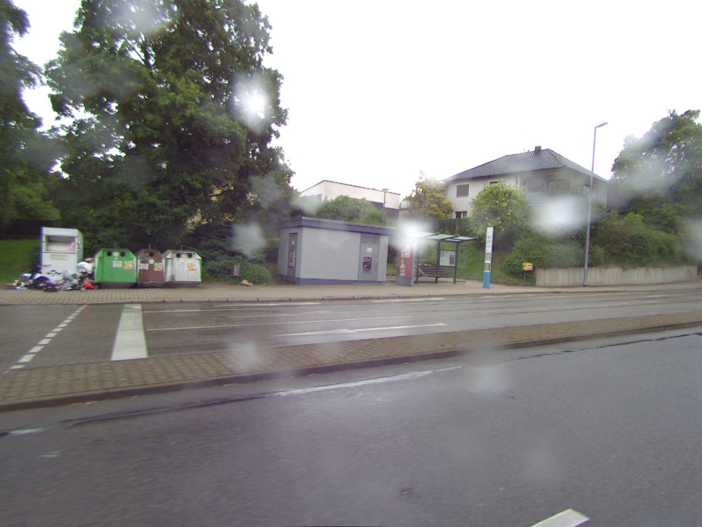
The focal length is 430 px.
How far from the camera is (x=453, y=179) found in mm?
49012

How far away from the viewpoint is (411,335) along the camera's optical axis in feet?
26.1

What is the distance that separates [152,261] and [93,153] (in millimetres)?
5844

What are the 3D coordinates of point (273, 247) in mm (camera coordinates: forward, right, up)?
(27649, -5011, 958)

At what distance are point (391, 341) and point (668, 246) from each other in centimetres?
3667

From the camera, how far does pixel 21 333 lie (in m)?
7.89

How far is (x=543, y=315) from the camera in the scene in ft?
42.6

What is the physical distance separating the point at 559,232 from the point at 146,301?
25754mm

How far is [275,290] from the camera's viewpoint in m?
18.3

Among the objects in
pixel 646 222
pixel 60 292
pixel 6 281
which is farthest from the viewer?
pixel 646 222

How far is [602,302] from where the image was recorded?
18.0 meters

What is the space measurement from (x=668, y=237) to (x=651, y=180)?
5178 millimetres

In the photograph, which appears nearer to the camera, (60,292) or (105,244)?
(60,292)

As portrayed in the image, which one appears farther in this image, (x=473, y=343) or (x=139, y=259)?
(x=139, y=259)

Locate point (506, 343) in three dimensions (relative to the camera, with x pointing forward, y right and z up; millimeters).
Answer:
(7740, 2764, -1366)

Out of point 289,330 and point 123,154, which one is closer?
point 289,330

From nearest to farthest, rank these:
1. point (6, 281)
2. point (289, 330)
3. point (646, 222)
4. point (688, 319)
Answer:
point (289, 330) < point (688, 319) < point (6, 281) < point (646, 222)

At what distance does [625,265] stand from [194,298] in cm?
3053

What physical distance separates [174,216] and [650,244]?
1342 inches

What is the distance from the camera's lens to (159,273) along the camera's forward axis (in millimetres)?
17756

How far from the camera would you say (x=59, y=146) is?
1882 centimetres

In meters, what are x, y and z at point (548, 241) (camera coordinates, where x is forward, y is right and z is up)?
(28.81, 12.98, 1.38)

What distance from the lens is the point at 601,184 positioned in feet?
152
